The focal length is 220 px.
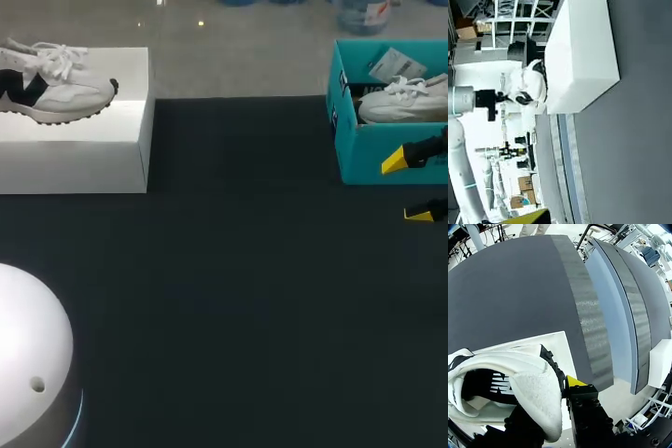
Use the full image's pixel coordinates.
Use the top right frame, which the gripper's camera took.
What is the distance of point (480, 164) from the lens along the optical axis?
1.667 meters

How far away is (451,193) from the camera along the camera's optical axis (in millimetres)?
4081

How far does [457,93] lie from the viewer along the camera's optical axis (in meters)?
0.719

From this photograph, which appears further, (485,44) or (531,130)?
(485,44)

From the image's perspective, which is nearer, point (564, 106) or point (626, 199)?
point (626, 199)

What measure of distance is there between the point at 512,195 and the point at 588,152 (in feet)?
12.787

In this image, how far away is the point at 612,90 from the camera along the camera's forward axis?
63.8 cm

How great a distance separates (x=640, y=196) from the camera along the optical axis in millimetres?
505

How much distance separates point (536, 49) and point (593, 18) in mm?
3253

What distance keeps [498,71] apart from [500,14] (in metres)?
1.447

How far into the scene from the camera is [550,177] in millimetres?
1845

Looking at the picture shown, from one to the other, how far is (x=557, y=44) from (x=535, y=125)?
1.809 m

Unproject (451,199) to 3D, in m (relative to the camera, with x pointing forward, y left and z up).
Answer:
(4.052, 2.537, -1.730)

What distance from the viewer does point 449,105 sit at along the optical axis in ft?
2.329

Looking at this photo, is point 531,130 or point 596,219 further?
point 531,130

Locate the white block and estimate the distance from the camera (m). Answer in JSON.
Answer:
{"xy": [582, 52], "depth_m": 0.575}

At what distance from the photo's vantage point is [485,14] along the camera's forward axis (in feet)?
11.714

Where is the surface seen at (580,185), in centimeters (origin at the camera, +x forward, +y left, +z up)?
(102.0, -9.1, -36.2)
